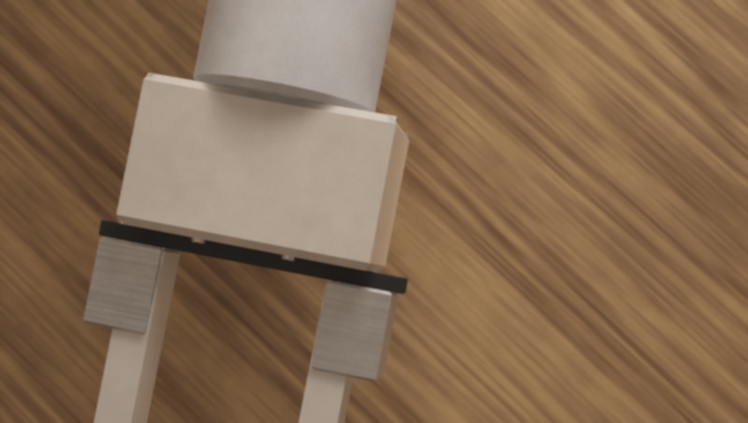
How far does the camera sit from pixel (213,307)? around 620 millimetres
distance from camera to pixel (521,17)? around 642 millimetres
Tell me the distance from the viewpoint to pixel (145,307). around 471 millimetres
What distance separates pixel (329,278) from the camera? around 470 millimetres
does pixel (103,394) exceed 200 millimetres in distance from the camera
Write 1 for yes and 0 for no. 1
Pixel (587,358): more than 1000 millimetres from the lens or not? Write 1 for yes and 0 for no. 0
Depth to pixel (228,270), please. around 622 millimetres
